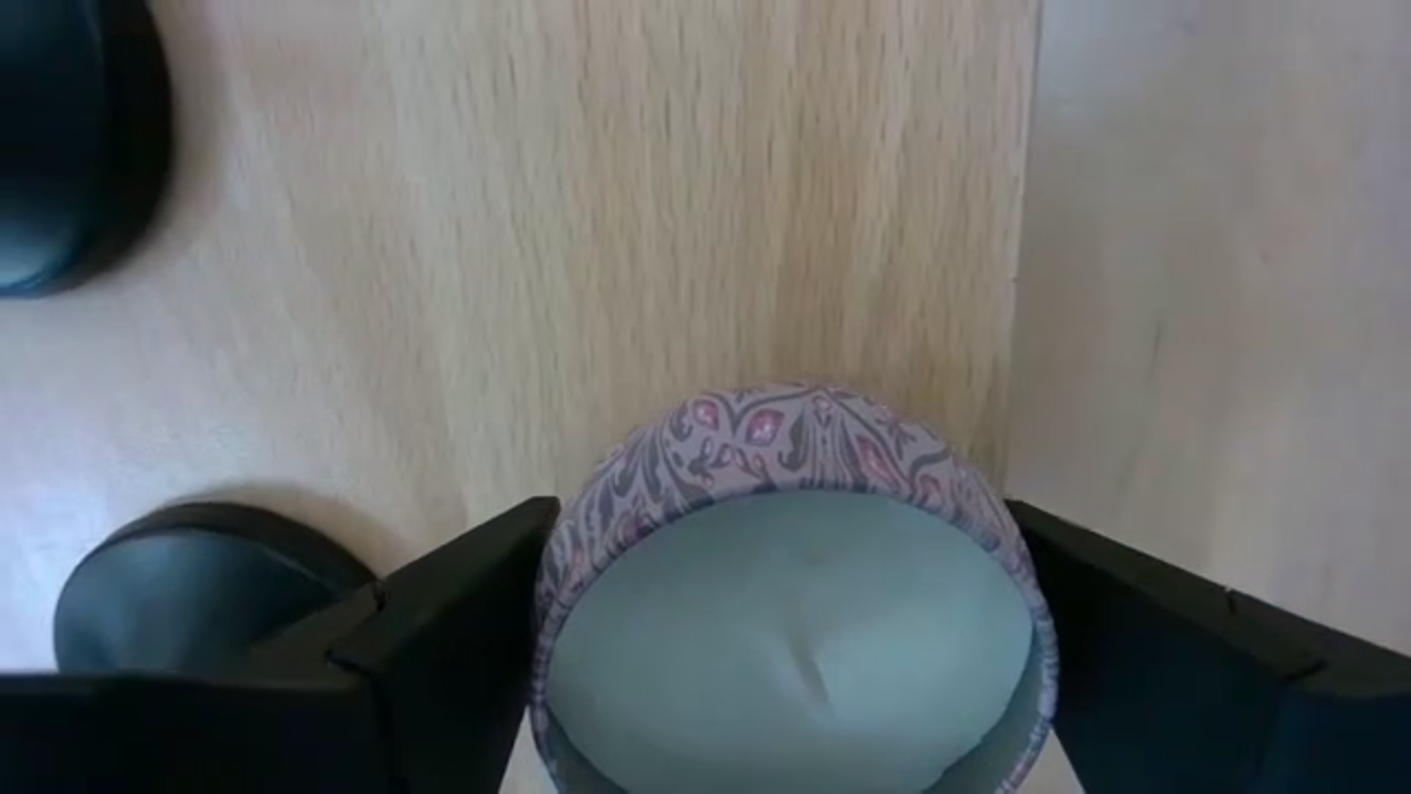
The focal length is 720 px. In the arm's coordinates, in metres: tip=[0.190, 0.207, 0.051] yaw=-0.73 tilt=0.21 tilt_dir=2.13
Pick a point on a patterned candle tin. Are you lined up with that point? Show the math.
Patterned candle tin: pixel (788, 594)
Where the gripper would land: (778, 526)
Gap right in the picture ≈ 0.005 m
Gap up in the picture ≈ 0.007 m, after correcting for the viewing angle (in raw pixels, the point is below the landing spot)
Picture right, in the arm's axes = (cos(yaw), sin(yaw)) = (cos(-0.73), sin(-0.73)) = (0.745, -0.667)
Picture up, in the arm's axes = (-sin(yaw), cos(yaw)) = (0.667, 0.745)
Move = gap right · picture right + gap up · picture up = 0.005 · (0.745, -0.667) + 0.007 · (0.667, 0.745) = (0.008, 0.002) m
Target = tip + move = (0.190, 0.207) + (0.008, 0.002) = (0.198, 0.209) m
Distance to move = √(0.008² + 0.002²) = 0.008 m
Lined up (within 0.02 m)? 0.008 < 0.02, so yes
